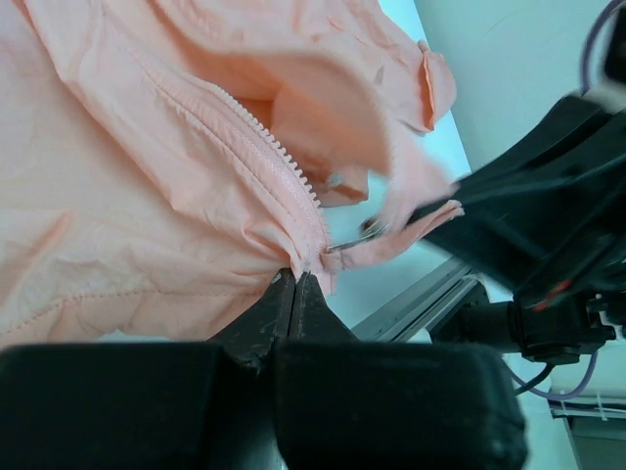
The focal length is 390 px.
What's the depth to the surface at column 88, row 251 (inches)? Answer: 6.6 in
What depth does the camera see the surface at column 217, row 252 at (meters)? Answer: 0.156 m
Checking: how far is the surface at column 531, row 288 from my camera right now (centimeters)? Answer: 19.9 cm
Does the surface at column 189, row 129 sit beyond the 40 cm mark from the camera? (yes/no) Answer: No
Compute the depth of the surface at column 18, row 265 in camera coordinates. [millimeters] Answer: 164 mm
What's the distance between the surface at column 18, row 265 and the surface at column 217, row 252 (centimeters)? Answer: 9.0 cm
